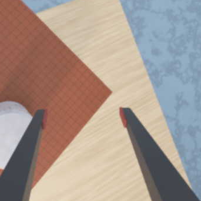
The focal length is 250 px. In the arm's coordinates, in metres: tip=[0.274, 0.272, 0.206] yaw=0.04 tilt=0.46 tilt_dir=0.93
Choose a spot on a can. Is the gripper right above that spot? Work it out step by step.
Can: at (3, 132)
Going straight down, the gripper lands at: (28, 88)
Gap right in the image: about -0.044 m
Gap up in the image: about -0.047 m
Image right, in the arm's axes = (cos(yaw), sin(yaw)) = (cos(0.04), sin(0.04)) = (0.999, 0.040)
Image up, in the arm's axes = (-sin(yaw), cos(yaw)) = (-0.040, 0.999)
Move = gap right * image right + gap up * image up = -0.044 * (0.999, 0.040) + (-0.047) * (-0.040, 0.999) = (-0.042, -0.049) m
New position = tip + move = (0.274, 0.272) + (-0.042, -0.049) = (0.232, 0.223) m
Length of the move = sqrt((-0.042)^2 + (-0.049)^2) = 0.065 m
Lined up (within 0.02 m)? 0.065 >= 0.02, so no
